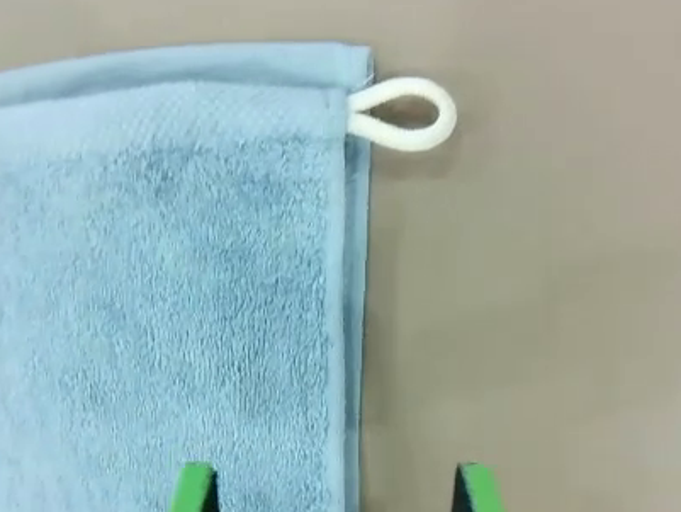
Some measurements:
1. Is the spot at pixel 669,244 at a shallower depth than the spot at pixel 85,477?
yes
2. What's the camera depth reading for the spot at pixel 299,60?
approximately 17.4 centimetres
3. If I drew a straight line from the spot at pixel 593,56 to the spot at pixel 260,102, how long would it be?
approximately 9.9 centimetres
